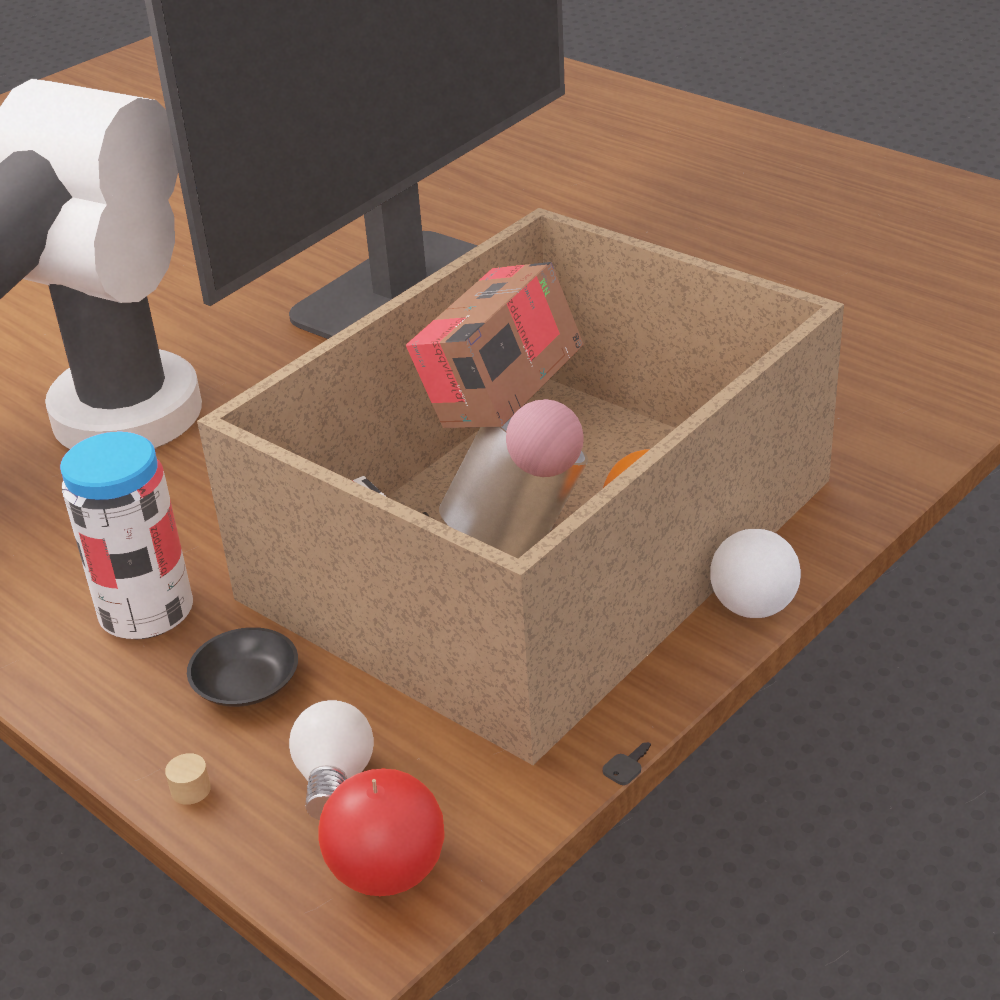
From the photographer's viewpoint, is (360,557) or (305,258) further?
(305,258)

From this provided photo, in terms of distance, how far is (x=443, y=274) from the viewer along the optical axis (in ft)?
4.25

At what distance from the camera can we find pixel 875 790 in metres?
1.92

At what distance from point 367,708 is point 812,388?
0.42m

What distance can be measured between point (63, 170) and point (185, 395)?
0.23 metres

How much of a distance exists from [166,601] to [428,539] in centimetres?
27.1

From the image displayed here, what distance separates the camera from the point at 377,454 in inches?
51.32

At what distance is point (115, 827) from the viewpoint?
108.8cm

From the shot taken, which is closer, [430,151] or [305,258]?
[430,151]

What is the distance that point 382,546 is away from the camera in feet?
3.50

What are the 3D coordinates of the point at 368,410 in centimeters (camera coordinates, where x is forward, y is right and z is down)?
(127.4, -10.6, -7.2)

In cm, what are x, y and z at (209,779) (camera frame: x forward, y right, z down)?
(109.1, -20.1, 19.3)

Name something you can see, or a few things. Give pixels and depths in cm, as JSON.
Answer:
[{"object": "monitor", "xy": [338, 127], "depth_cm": 142.5}, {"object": "ball", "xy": [544, 438], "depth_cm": 112.8}]

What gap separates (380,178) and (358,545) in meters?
0.53

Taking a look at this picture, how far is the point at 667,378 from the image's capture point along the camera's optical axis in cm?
136.7

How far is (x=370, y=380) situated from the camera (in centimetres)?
126.2

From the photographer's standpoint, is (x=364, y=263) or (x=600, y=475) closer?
(x=600, y=475)

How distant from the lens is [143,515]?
1144 millimetres
